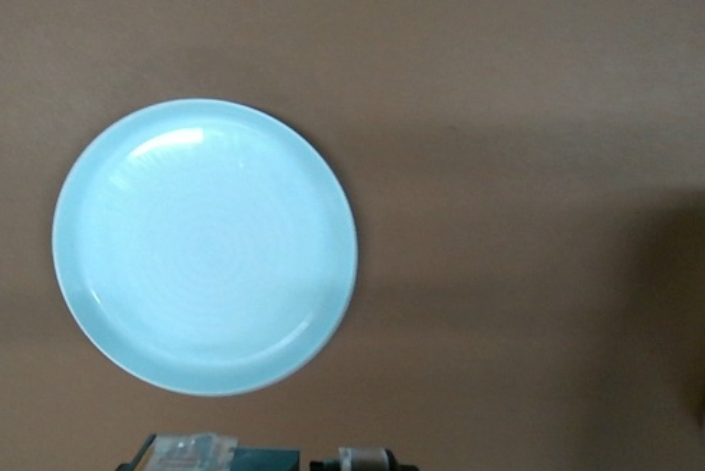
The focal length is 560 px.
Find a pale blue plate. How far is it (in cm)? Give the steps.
Location: (203, 235)
Edges: (53, 247), (356, 247)
Size in the image = 356 − 53 = 303 px
Real size ≈ 18.5 cm
Distance = focal length × real size / size in the image = 560 × 18.5 / 303 = 34.2 cm
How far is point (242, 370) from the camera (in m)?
0.375
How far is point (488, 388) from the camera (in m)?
0.398
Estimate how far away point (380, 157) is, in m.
0.348
